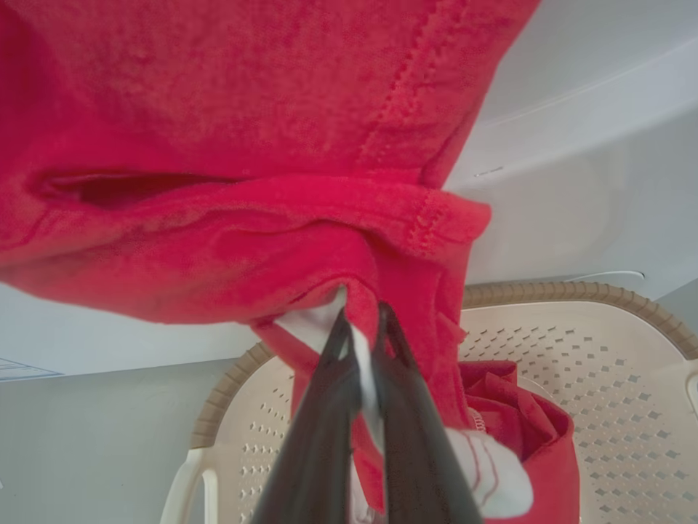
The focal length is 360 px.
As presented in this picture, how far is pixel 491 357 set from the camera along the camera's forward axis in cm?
29.7

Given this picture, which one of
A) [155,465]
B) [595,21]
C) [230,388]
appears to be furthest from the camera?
[155,465]

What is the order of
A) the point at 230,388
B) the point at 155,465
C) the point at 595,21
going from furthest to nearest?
the point at 155,465
the point at 230,388
the point at 595,21

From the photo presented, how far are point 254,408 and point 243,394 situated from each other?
0.02 metres

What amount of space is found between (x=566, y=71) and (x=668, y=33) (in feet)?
0.11

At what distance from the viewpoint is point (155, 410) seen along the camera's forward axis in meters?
0.32

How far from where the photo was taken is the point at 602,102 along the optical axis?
5.34 inches

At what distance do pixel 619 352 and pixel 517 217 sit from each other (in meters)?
0.14

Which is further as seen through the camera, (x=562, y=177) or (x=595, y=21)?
(x=562, y=177)

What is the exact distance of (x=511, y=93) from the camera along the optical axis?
0.434ft

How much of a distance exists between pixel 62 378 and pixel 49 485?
91mm

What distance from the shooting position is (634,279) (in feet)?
0.85

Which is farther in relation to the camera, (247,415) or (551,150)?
(247,415)

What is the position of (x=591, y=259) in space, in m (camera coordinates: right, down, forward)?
(0.165, -0.002, 0.230)

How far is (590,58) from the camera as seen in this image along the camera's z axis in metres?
0.12

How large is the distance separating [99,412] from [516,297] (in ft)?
1.22

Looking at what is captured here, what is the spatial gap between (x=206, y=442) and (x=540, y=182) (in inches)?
9.03

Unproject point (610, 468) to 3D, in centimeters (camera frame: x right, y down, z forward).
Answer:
(19.3, 15.2, 23.7)

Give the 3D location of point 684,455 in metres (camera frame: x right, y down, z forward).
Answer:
(0.209, 0.121, 0.194)

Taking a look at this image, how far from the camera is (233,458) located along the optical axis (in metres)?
0.22

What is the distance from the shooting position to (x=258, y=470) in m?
0.24

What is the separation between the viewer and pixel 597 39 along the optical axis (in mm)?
117
